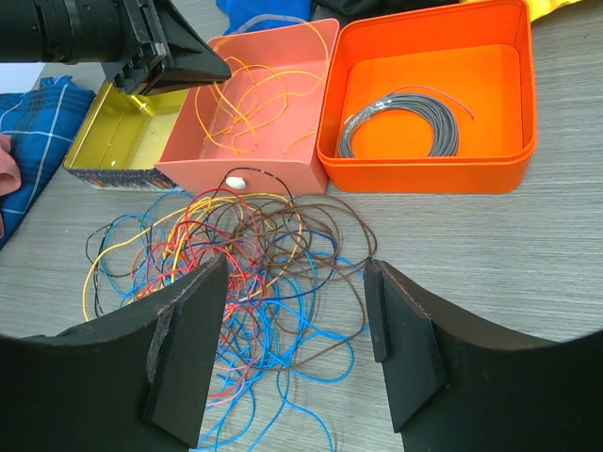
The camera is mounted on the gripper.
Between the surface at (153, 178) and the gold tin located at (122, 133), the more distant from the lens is the gold tin located at (122, 133).
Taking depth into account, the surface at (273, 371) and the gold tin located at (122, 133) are 42.1 cm apart.
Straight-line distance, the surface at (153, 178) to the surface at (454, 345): 43.1 cm.
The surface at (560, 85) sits 35.6 cm from the camera.
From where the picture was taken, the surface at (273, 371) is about 33.5 cm away.
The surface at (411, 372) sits 9.4 cm from the camera.
